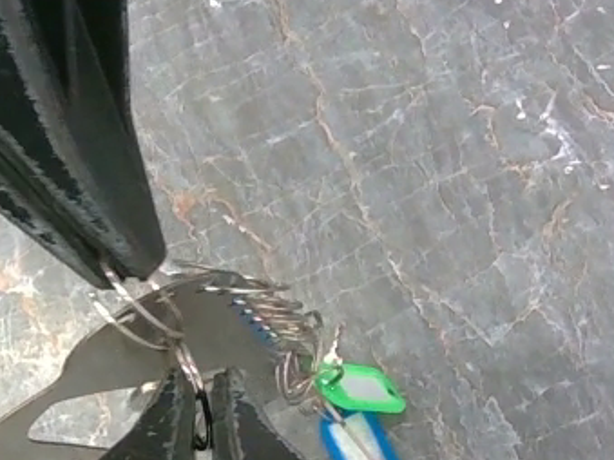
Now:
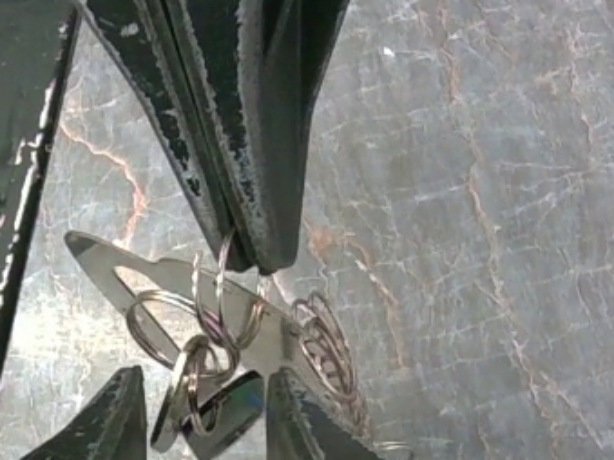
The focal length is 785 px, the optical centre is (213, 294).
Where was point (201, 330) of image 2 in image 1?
moved
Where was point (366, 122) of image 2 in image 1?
[206, 76]
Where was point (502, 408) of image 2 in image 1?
[391, 328]
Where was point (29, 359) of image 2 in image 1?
out of view
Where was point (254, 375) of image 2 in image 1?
moved
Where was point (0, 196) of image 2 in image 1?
out of view
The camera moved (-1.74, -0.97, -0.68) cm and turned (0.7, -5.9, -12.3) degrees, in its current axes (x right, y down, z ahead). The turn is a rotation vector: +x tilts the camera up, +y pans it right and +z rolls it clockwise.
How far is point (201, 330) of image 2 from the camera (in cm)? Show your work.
Match in image 1: it moved, so can't triangulate
Estimated depth ≈ 15.3 cm
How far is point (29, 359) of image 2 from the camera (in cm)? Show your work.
Match in image 1: out of view, so can't triangulate
Estimated depth ≈ 35.0 cm
